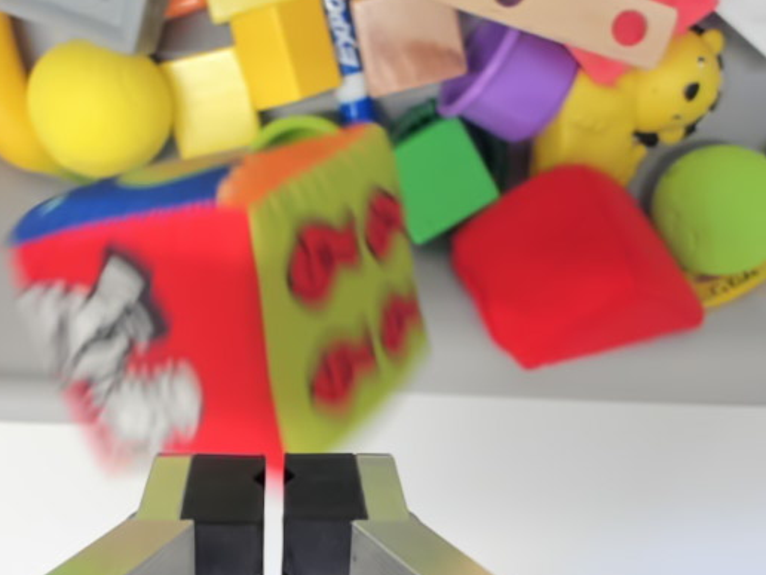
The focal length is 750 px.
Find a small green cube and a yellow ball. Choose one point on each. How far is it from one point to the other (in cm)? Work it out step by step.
Small green cube: pixel (449, 186), depth ≈ 34.9 cm
Yellow ball: pixel (100, 101), depth ≈ 31.2 cm
Gap across the image ≈ 15.5 cm
Depth gap = 34.9 - 31.2 = 3.7 cm
Distance = sqrt(gap across the image^2 + depth gap^2) = sqrt(15.5^2 + 3.7^2) = 15.9 cm
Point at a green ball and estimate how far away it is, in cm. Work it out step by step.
Pixel: (710, 202)
Opposite edges: (709, 147), (709, 274)
Apparent size = 274 - 147 = 127 px
True size ≈ 5.8 cm
Depth = focal length * true size / apparent size = 750 * 5.8 / 127 = 34.3 cm
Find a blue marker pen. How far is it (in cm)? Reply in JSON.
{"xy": [357, 106], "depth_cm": 35.5}
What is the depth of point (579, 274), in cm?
31.5
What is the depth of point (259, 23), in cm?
32.8
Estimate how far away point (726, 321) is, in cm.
35.5
